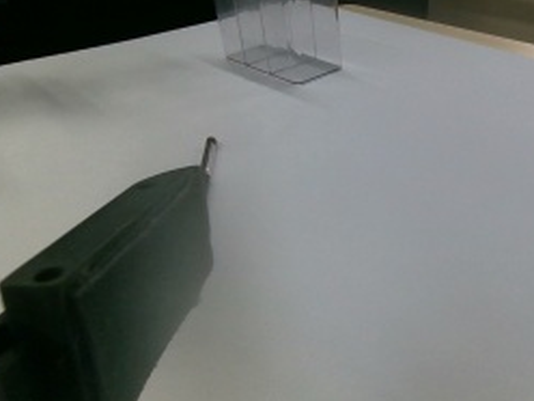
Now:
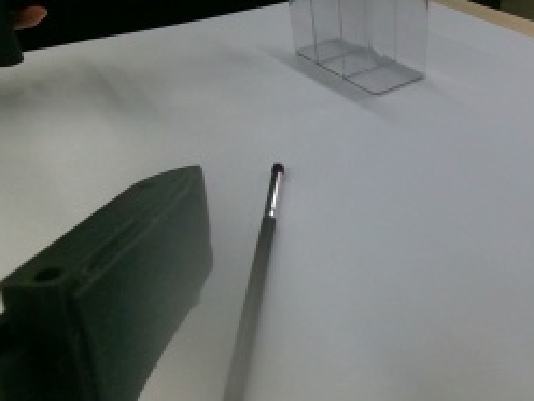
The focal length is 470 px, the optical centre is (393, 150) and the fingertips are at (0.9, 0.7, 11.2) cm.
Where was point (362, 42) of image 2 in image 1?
[284, 44]
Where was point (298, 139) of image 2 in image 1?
[231, 124]
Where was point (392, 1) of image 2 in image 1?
[308, 4]
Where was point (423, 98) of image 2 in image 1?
[342, 85]
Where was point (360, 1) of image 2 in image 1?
[279, 5]
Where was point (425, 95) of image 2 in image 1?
[344, 84]
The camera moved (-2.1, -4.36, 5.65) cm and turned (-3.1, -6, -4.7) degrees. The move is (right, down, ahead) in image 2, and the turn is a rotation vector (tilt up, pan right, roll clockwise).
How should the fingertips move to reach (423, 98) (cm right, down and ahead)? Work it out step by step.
In image 1: (342, 85)
Lens distortion: small
With the camera's turn undone = (342, 85) rotated by (3.1, 6, 4.7) degrees = (398, 57)
Shift in y = 57 - 98 = -41 px
Pixels from centre = 57 - 150 = -93 px
Depth = (focal length * move down - pixels from centre * move ahead) / shift = (470 * (-4.36) - (-93) * 5.65) / (-41) = (-2049.2 - (-525.45)) / (-41) = -1523.75 / (-41) = 37.2 cm
Right of the camera = (x - centre x) * depth / focal length = (423 - 393) * 37.2 / 470 = 2.4 cm
Down from the camera = (y - centre y) * depth / focal length = (98 - 150) * 37.2 / 470 = -4.1 cm
From the fingertips = (right, down, depth) - fingertips = (2.4, -4.1, 37.2) - (0.9, 0.7, 11.2) = (1.5, -4.8, 26.0) cm
Between the fingers? no
